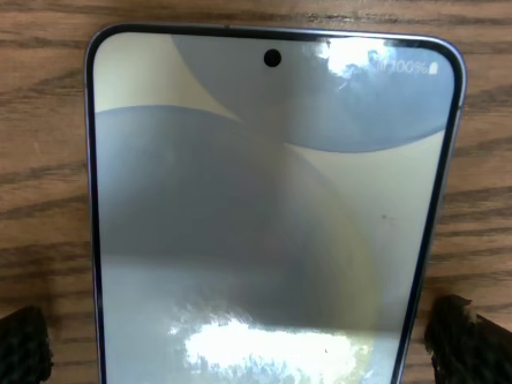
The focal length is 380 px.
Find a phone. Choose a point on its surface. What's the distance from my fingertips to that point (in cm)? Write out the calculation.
Where the fingertips would meet: pixel (225, 327), depth ≈ 9.5 cm
Phone: pixel (270, 132), depth ≈ 8.0 cm
Forward = object depth - fingertip depth = 8.0 - 9.5 = -1.5 cm
Right of the fingertips ≈ 1.0 cm
Down from the fingertips ≈ -4.7 cm
Straight-line distance = √(forward² + right² + down²) = √((-1.5)² + 1.0² + (-4.7)²) = 5.0 cm
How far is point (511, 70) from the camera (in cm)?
7.9
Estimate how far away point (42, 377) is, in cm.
6.5
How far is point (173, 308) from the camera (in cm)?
9.2
